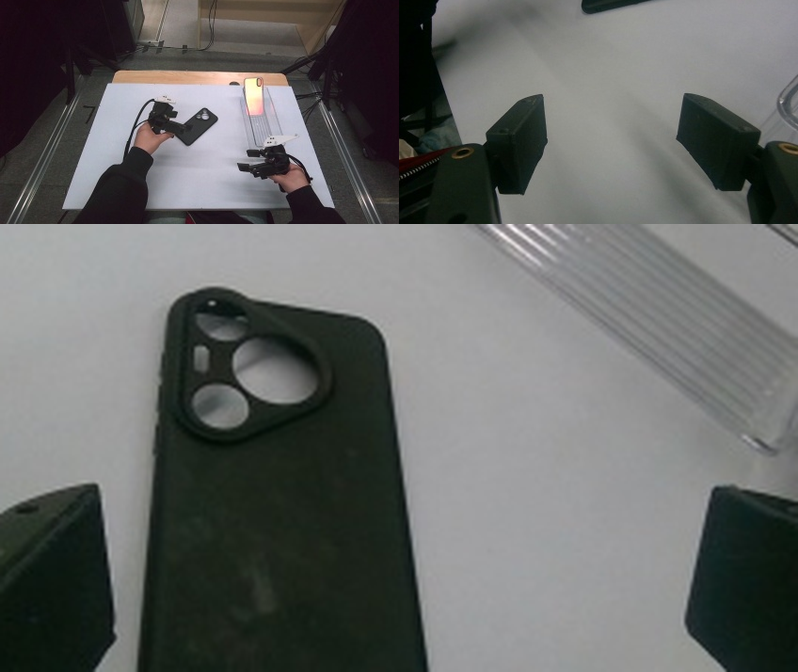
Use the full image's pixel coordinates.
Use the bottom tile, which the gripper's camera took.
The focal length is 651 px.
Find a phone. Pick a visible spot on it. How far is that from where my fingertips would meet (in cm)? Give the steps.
Where the fingertips would meet: pixel (390, 516), depth ~ 11.2 cm
Phone: pixel (279, 595), depth ~ 17.8 cm
Forward = object depth - fingertip depth = 17.8 - 11.2 = 6.6 cm
Right of the fingertips ~ -2.4 cm
Down from the fingertips ~ 2.3 cm
Distance = sqrt(forward**2 + right**2 + down**2) = sqrt(6.6**2 + (-2.4)**2 + 2.3**2) = 7.4 cm
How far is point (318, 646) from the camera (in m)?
0.173
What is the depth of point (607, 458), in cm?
25.1
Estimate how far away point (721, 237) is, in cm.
35.1
